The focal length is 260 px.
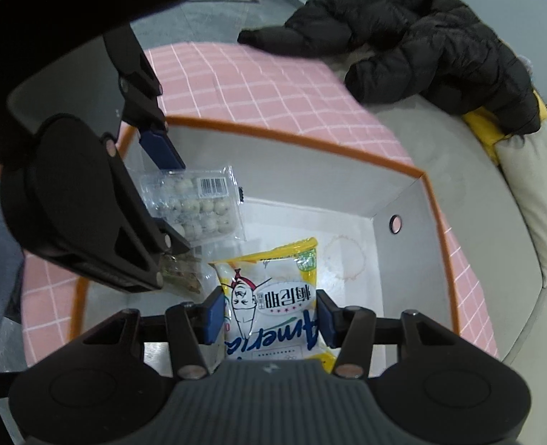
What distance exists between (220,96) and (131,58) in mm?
286

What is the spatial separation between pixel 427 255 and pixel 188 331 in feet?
0.797

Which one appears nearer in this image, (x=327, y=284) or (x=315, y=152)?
(x=315, y=152)

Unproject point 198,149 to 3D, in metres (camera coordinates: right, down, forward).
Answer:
(-0.068, -0.067, 0.232)

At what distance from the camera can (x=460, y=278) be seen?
0.355m

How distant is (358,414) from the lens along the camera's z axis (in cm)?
4.0

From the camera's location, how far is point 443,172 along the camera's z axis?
45.8cm

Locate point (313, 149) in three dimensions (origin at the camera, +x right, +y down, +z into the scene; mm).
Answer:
(35, -65, 232)

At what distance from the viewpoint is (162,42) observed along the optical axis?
1078mm

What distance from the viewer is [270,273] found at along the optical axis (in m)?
0.126

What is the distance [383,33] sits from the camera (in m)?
0.445

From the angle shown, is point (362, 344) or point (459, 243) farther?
point (459, 243)

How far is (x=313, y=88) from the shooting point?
0.442m

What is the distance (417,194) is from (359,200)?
0.072m

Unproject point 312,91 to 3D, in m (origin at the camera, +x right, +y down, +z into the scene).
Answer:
(0.069, -0.232, 0.435)

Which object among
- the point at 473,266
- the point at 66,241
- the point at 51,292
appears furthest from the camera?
the point at 473,266

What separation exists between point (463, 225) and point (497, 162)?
1.172 ft

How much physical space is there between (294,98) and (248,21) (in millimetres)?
1471

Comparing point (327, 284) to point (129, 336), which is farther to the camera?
point (327, 284)

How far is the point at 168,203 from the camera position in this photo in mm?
160

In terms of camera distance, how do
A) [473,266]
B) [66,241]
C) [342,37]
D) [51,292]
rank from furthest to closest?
[342,37] > [473,266] > [51,292] > [66,241]

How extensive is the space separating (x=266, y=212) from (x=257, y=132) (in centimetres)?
11.1

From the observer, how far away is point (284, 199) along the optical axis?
1.012 feet
